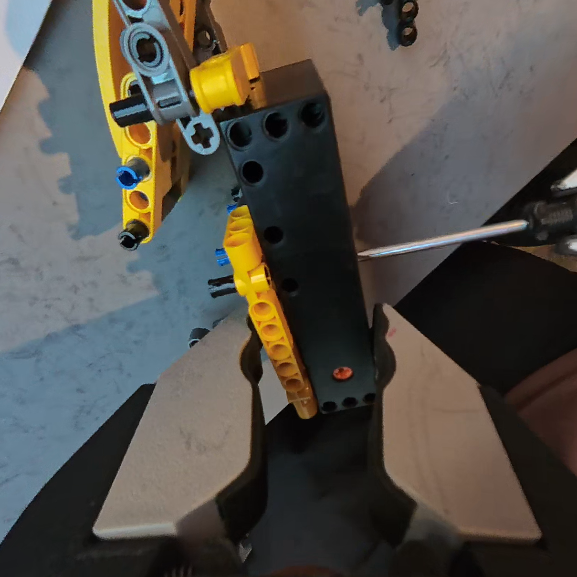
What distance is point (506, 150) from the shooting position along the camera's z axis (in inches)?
9.08

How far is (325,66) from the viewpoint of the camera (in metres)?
0.17

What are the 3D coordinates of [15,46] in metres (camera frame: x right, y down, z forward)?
(-0.071, -0.061, 0.120)

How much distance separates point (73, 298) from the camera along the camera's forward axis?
0.15 metres

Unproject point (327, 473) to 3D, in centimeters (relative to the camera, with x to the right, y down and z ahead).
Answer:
(2.8, 12.7, 24.1)

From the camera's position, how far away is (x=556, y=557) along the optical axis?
0.164 feet

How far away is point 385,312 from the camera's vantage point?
120mm

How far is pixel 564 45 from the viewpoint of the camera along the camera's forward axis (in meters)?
0.23

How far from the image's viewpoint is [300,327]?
4.69 inches

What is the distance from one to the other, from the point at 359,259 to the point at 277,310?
10.6cm

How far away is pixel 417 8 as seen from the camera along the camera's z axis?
0.16m

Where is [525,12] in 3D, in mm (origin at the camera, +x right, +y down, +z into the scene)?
(121, -135, 206)

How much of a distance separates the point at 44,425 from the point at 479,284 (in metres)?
0.27

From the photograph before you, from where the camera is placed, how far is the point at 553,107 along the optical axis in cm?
23.9
